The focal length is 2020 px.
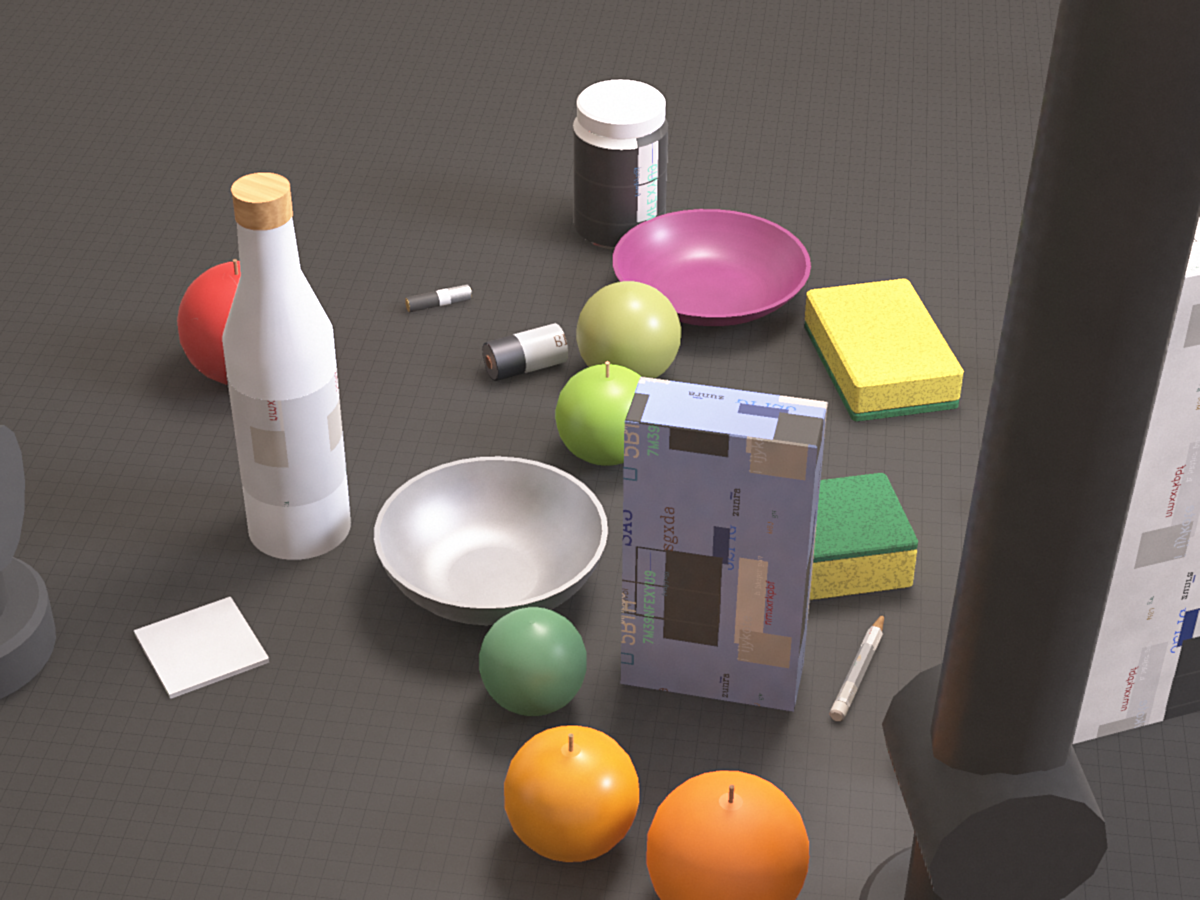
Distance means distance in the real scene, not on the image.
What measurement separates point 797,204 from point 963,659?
0.726 m

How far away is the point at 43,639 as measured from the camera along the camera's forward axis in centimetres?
108.8

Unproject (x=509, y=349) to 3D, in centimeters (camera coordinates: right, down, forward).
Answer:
(-5.8, -6.4, 129.4)

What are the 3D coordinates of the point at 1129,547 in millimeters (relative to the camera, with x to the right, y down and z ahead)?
(256, 47, 975)

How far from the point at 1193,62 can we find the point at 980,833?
0.341 metres

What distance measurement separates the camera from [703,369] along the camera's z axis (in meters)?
1.319

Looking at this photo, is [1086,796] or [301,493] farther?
[301,493]

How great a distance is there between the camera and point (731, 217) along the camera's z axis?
4.648 ft

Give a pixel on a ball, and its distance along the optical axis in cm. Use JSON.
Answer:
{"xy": [533, 661], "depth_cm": 103.5}

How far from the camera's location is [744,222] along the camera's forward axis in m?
1.414

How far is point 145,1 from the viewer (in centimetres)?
174.1

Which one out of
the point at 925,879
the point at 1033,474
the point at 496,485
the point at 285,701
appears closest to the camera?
the point at 1033,474

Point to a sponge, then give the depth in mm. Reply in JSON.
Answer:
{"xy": [882, 350], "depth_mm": 1284}

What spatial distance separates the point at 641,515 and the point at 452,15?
0.828 meters

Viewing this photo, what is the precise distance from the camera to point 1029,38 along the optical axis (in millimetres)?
1692

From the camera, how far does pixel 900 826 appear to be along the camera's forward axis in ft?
3.321

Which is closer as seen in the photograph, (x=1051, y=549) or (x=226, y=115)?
(x=1051, y=549)

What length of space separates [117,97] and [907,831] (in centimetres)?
93.1

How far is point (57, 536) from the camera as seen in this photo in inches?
46.65
